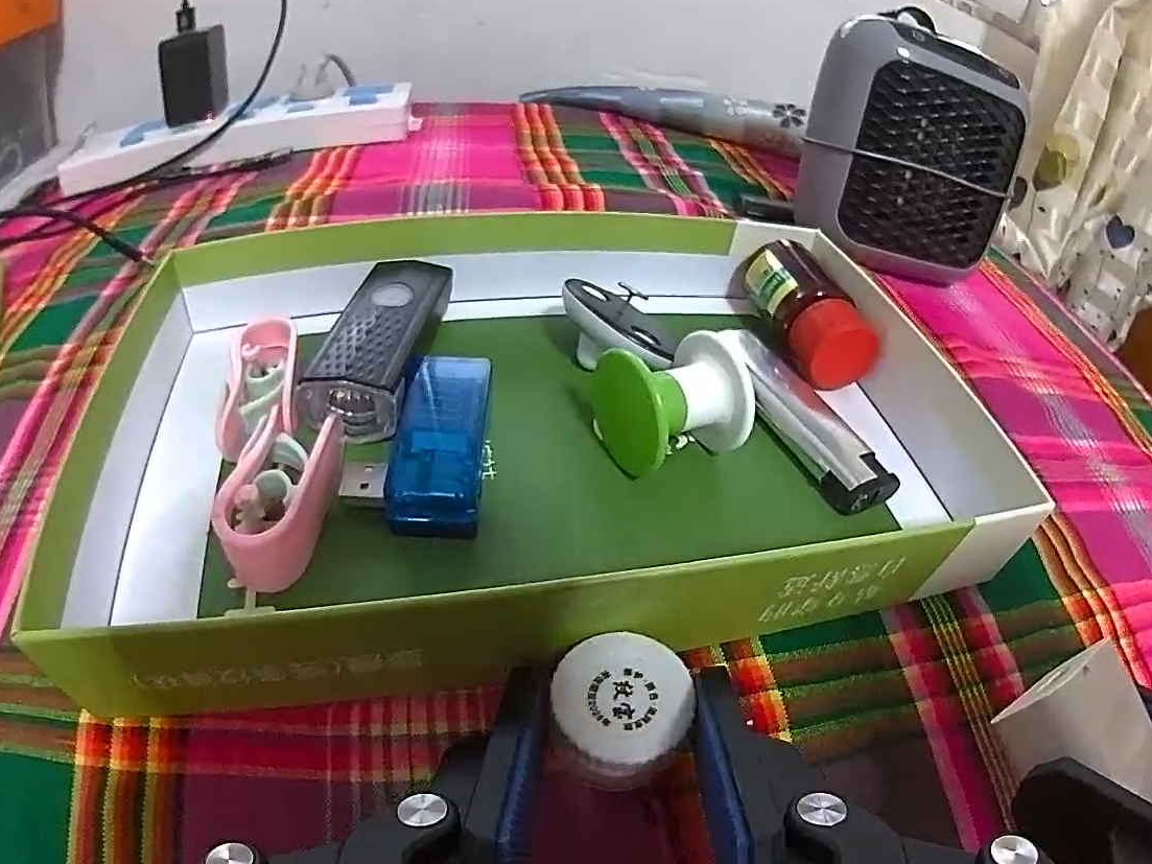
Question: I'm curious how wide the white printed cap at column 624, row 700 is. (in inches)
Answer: 1.0in.

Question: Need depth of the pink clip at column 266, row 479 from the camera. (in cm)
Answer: 13.4cm.

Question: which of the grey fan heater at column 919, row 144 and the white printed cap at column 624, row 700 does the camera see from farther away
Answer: The grey fan heater.

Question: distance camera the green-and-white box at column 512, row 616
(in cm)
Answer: 10.8cm.

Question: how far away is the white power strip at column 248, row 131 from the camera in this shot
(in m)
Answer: 0.295m.

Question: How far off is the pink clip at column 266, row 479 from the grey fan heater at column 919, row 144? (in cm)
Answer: 29.6cm.

